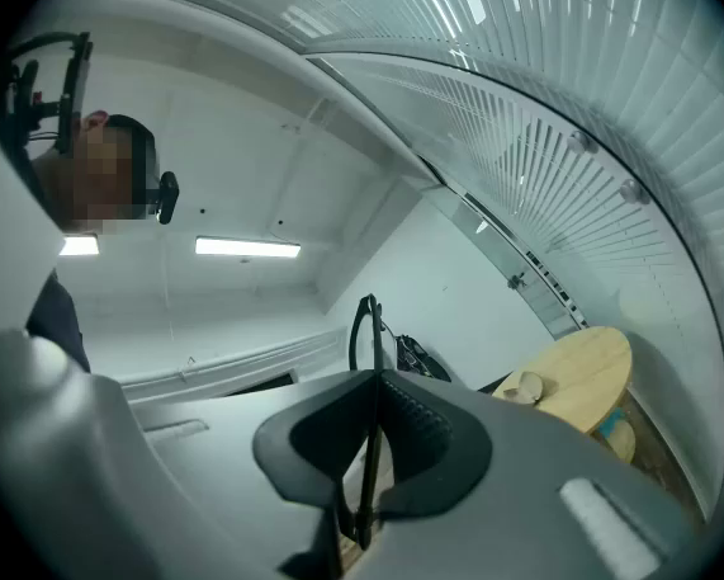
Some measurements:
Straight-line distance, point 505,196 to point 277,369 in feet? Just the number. 11.6
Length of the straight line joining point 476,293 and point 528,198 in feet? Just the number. 5.9
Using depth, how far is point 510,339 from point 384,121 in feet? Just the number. 8.5
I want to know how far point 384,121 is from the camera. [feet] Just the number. 3.6
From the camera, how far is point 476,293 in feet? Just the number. 7.0
